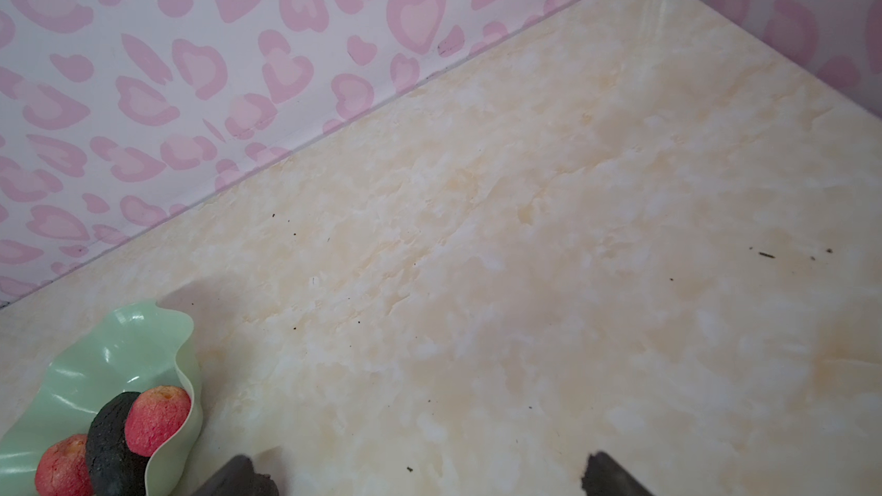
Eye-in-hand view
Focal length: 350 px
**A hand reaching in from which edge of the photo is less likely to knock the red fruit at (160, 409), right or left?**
right

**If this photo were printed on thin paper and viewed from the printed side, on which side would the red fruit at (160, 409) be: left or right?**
left

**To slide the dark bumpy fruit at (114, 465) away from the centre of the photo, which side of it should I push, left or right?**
right

